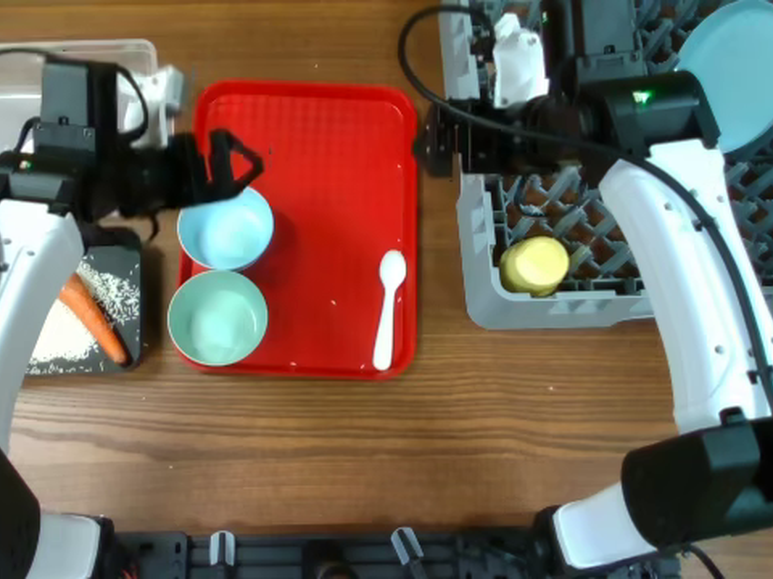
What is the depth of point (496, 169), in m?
0.65
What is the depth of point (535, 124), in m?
0.59
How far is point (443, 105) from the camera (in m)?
0.65
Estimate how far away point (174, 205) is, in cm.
68.4
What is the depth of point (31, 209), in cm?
51.4
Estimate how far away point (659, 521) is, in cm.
46.2
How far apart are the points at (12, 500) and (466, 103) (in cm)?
47.0
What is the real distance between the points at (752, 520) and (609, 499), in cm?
13.4
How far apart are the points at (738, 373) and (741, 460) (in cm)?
4.9
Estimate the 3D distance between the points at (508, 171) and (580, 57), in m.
0.14
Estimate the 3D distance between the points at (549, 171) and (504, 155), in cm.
6.4
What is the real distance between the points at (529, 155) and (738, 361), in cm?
25.2
